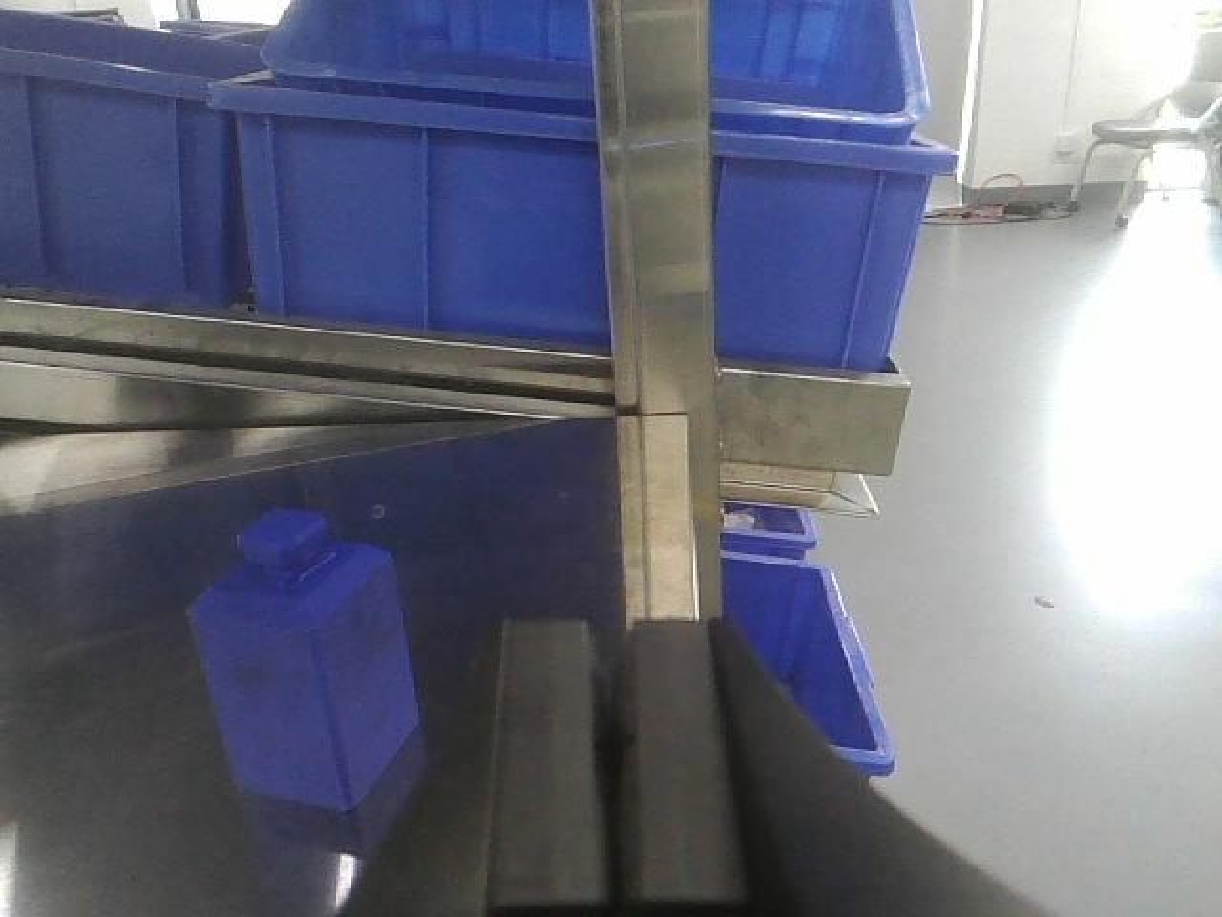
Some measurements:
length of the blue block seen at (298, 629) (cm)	9
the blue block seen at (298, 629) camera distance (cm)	27
